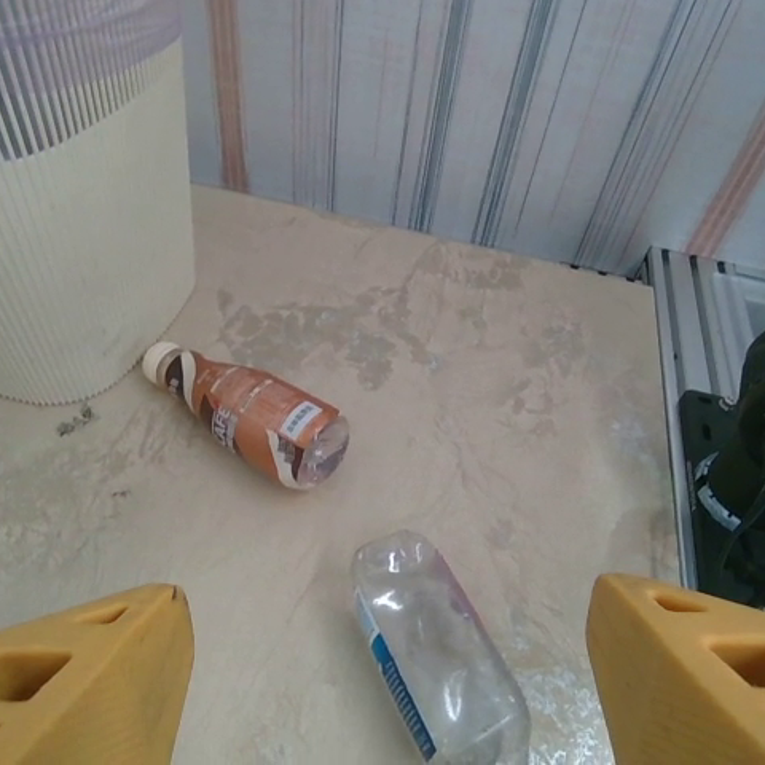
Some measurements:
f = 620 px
In cm, how far is the bottle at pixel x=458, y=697 from the fingertips along x, y and z, given camera axes x right, y down, z forward? Positive values mean it lies in that axis's positive direction from the fingertips.
[3.8, 12.4, 21.2]

What move, in cm along the camera axes (x right, y down, z forward), would bring the gripper's fingertips exactly to the blue label?
[1.4, 13.2, 21.5]

